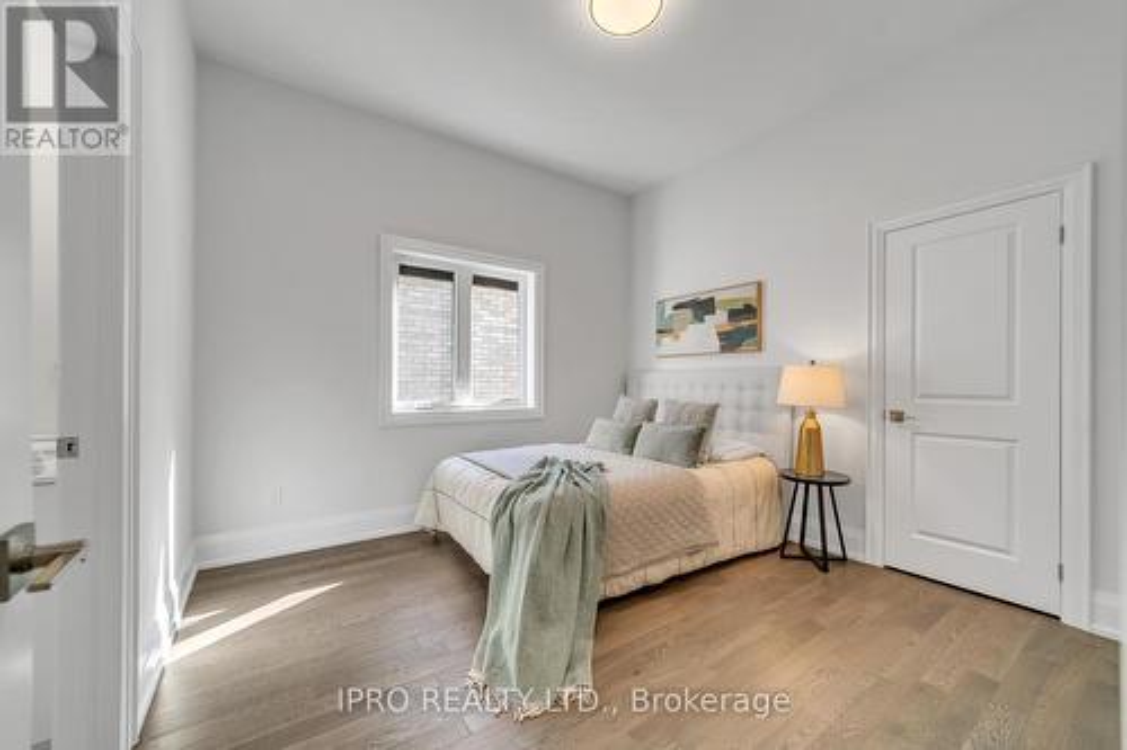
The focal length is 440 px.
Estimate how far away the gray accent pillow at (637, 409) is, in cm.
351.3
